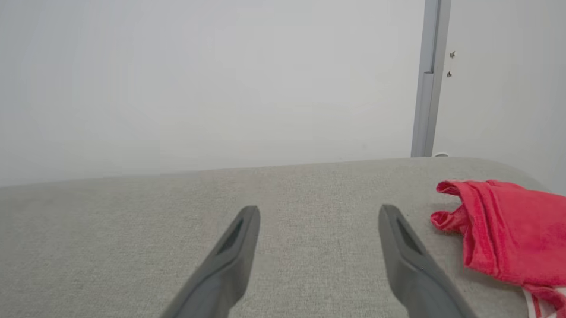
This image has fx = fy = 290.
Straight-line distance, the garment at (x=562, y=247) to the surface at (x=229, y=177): 38.0 cm.
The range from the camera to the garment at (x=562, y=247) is 21.8 cm.
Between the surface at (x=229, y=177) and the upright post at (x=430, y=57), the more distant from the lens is the upright post at (x=430, y=57).
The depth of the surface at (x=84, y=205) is 40.3 cm.
